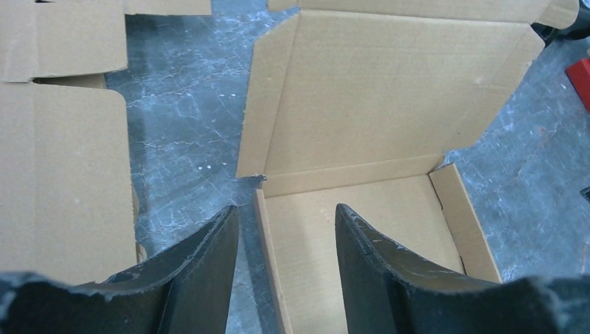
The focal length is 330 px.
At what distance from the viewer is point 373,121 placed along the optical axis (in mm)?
254

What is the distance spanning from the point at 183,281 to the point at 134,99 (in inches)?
9.85

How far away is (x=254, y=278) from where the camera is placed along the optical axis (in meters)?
0.26

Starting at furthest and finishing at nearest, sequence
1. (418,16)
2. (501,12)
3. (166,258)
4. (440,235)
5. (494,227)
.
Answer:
(494,227), (440,235), (501,12), (418,16), (166,258)

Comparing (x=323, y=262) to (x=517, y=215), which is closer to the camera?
(x=323, y=262)

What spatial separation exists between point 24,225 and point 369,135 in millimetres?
242

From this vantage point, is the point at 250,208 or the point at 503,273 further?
the point at 503,273

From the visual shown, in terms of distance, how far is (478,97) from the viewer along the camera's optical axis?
0.920 ft

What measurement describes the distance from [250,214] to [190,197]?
2.00 inches

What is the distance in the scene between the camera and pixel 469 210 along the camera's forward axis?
0.32 m

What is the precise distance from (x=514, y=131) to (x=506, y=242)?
0.16 m

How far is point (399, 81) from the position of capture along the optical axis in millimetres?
232

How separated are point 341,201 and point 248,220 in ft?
0.29

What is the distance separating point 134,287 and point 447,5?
0.721 feet

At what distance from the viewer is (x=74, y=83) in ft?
0.74

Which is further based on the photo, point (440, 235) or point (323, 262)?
point (440, 235)

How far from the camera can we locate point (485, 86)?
0.27 m

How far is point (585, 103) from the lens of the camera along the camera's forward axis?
50.9cm

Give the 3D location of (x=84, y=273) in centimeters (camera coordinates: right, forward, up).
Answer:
(-12.7, 19.4, -6.4)

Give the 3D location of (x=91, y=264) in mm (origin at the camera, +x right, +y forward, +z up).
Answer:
(-124, 196, -60)

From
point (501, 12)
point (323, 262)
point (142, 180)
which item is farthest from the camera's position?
point (323, 262)

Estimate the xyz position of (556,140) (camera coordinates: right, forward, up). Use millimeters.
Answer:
(358, 452, 36)

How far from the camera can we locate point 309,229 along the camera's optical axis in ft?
0.94
